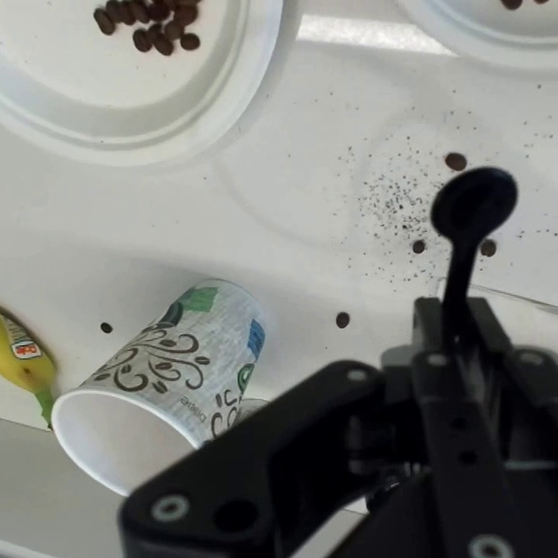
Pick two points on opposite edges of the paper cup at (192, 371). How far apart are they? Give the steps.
Physical size ≈ 13.0 cm
Edge pixels: (76, 464), (262, 316)
Size in the image = √((262 − 76)² + (464 − 316)²) = 238 px
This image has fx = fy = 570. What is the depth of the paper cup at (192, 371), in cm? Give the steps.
Distance from the camera = focal length × physical size / size in the image = 570 × 13.0 / 238 = 31.1 cm
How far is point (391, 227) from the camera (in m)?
0.305
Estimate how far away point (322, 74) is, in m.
0.267
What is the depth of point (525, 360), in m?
0.128
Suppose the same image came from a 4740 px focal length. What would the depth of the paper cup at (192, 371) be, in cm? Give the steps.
Distance from the camera = focal length × physical size / size in the image = 4740 × 13.0 / 238 = 258.9 cm
